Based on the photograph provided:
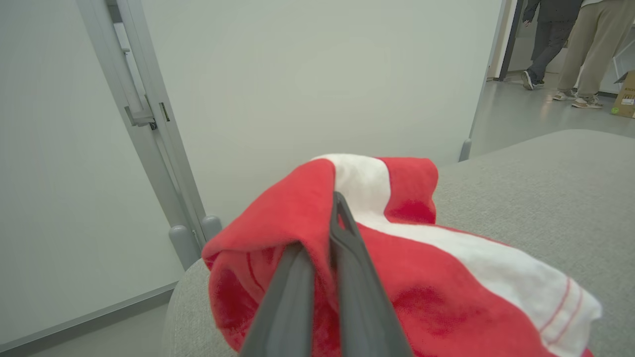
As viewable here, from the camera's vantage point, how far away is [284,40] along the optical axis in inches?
19.76

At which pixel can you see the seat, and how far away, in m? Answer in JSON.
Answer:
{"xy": [545, 199], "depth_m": 0.341}

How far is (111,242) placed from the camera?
504 mm

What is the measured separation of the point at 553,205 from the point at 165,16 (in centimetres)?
66.7

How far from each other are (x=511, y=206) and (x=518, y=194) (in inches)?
1.65

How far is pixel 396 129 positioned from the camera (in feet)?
2.49

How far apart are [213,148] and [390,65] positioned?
1.649 feet

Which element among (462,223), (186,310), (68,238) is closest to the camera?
(186,310)

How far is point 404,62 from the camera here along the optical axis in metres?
0.67

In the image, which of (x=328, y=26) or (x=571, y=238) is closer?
(x=571, y=238)

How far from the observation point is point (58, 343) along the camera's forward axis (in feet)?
1.79

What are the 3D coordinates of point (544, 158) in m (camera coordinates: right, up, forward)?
(0.438, 0.038, 0.448)

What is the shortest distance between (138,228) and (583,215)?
2.526 feet

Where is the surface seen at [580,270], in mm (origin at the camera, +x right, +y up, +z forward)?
(272, -94, 235)

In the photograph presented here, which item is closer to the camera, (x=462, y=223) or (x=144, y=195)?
(x=462, y=223)

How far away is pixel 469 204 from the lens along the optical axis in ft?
1.13

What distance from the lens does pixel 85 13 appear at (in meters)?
0.35

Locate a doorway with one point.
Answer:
[523,49]

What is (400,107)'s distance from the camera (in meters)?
0.73
